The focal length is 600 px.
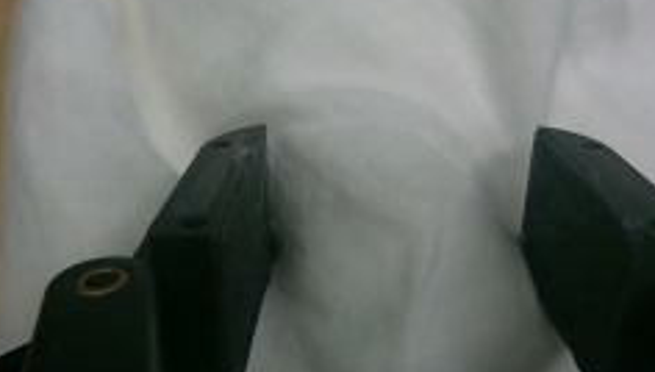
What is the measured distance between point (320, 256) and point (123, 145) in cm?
5.2

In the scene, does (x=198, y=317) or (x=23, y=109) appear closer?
(x=198, y=317)

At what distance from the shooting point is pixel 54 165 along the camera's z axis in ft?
0.419

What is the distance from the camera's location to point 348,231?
11.8 cm

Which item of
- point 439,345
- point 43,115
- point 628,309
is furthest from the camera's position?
point 43,115

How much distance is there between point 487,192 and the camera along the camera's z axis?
12.7 cm

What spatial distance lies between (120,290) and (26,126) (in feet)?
0.258

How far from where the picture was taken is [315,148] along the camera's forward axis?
0.125 m

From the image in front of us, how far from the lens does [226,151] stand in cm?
9.9

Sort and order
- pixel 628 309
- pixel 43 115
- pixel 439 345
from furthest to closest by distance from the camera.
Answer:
1. pixel 43 115
2. pixel 439 345
3. pixel 628 309

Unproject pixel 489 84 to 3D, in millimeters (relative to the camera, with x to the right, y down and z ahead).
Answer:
(41, -25, 149)

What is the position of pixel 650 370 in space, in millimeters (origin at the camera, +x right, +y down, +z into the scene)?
(42, 24, 78)

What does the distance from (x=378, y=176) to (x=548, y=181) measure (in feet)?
0.113

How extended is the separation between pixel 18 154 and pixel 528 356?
11.0 cm

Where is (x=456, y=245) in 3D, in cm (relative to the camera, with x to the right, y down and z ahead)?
(2.5, 1.1, 11.4)

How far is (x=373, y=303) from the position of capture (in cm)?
11.0

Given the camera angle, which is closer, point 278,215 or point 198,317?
point 198,317

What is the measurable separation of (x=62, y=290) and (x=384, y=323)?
0.186ft

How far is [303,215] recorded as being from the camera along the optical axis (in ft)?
0.400

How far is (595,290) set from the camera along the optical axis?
8.2cm

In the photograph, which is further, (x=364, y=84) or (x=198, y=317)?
(x=364, y=84)

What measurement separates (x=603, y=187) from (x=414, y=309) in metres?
0.040

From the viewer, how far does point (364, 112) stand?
0.431ft
